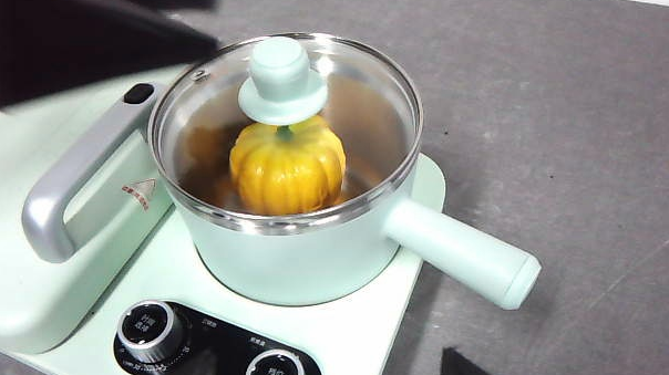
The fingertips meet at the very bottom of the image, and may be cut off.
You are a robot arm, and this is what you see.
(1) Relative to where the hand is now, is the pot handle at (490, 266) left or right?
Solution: right
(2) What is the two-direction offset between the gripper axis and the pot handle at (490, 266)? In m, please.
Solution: right 0.084 m / down 0.030 m
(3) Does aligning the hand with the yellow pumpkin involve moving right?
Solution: no
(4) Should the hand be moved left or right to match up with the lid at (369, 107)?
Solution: right
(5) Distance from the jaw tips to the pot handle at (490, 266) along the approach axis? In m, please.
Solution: approx. 0.132 m
